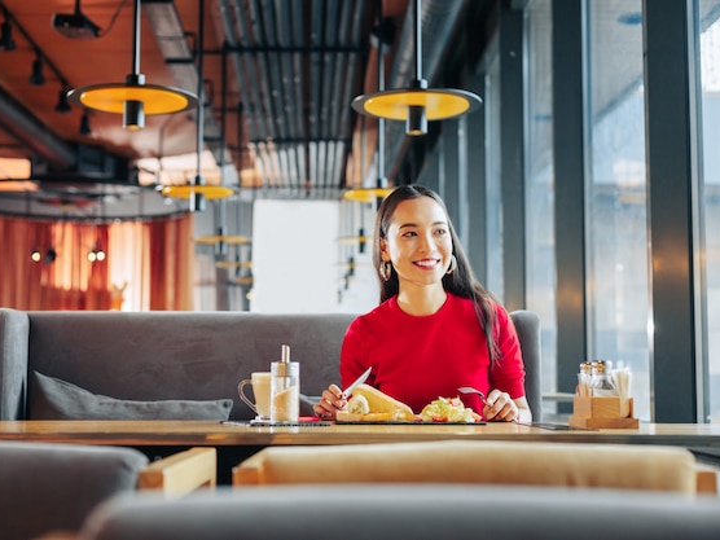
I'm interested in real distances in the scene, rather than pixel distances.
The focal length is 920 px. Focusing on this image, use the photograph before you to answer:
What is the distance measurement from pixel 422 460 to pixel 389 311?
1.63 meters

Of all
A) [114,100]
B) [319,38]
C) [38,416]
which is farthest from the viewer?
[319,38]

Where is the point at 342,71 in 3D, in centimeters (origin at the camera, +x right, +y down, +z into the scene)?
(-16, -185, 862)

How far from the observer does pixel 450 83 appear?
27.8 feet

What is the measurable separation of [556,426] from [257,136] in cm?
952

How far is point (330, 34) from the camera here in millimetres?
7666

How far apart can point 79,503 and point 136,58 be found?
299 centimetres

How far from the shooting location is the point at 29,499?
3.75ft

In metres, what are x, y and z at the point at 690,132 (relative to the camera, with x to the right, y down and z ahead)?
(1.17, -0.49, 3.29)

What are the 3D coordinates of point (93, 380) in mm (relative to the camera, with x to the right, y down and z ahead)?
(-962, 398, 3331)

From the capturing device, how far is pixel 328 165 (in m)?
13.3

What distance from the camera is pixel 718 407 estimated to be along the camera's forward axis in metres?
3.09

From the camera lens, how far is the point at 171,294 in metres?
18.0

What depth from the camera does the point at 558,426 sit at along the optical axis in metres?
2.01

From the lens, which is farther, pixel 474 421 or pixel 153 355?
pixel 153 355

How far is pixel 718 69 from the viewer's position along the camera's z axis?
312 centimetres

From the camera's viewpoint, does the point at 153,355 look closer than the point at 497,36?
Yes

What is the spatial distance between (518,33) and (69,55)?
5.49m

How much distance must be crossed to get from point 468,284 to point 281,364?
730 millimetres

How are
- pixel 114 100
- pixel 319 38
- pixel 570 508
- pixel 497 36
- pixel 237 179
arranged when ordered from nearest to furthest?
pixel 570 508 < pixel 114 100 < pixel 497 36 < pixel 319 38 < pixel 237 179

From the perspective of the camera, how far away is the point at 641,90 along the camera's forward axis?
3814 mm

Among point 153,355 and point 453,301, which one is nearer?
point 453,301

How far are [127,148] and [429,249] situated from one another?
12352mm
